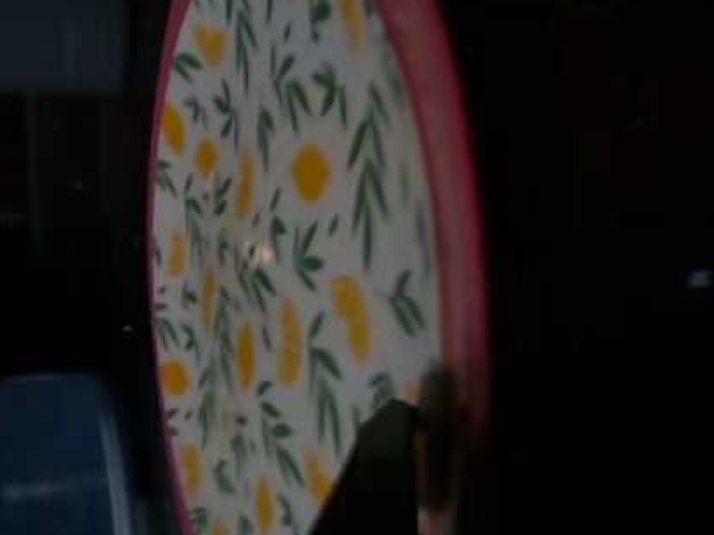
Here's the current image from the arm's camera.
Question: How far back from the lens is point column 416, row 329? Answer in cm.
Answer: The depth is 12.8 centimeters.

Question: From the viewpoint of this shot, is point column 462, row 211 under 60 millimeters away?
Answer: Nope.

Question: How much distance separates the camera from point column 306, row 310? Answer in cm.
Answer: 16.8 centimeters from the camera.

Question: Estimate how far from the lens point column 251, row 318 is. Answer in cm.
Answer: Looks like 20.2 centimeters.

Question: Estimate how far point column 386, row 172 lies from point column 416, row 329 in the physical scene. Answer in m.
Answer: Roughly 0.031 meters.

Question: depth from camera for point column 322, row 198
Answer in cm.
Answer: Somewhere near 15.9 centimeters.

